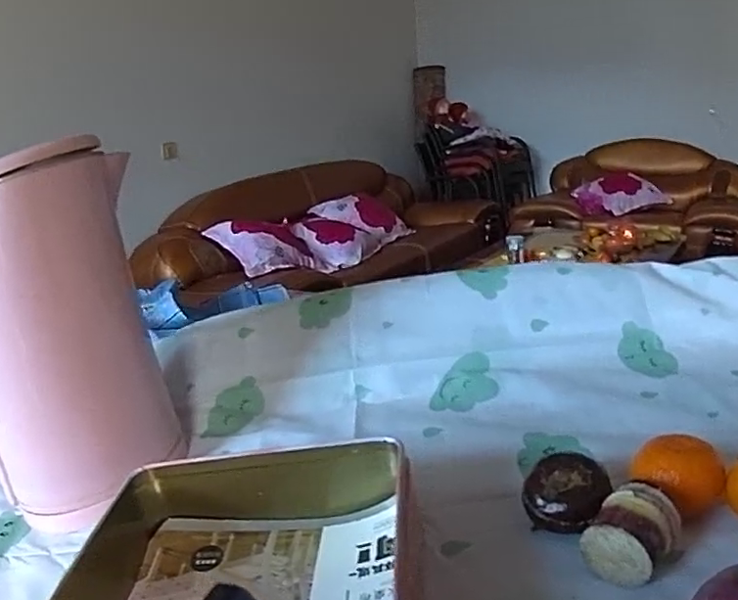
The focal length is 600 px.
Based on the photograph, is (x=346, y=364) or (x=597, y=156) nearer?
(x=346, y=364)

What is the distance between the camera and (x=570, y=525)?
246mm

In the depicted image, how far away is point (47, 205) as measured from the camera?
313 mm

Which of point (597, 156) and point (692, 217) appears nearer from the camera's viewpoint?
point (692, 217)

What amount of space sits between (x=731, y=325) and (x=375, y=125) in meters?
4.090

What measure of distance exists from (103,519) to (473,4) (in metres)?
4.870

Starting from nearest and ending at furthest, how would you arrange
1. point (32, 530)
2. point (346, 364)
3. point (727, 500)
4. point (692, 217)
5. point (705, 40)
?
point (727, 500) < point (32, 530) < point (346, 364) < point (692, 217) < point (705, 40)

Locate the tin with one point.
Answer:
[267,474]

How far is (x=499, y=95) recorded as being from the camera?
4425 millimetres

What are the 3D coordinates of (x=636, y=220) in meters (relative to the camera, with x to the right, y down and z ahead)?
(1.433, -0.479, 3.040)

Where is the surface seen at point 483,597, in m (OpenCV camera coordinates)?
(0.045, 0.124, 0.225)

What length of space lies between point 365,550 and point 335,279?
7.467 ft

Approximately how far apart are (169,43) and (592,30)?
9.507ft

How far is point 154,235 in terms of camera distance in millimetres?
2747

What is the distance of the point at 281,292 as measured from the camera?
68.22 inches

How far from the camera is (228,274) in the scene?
8.329 feet

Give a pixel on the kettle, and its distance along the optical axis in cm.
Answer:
(53, 336), 32.3 cm

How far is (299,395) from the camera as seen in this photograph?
445mm

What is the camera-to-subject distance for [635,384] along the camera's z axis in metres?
0.388
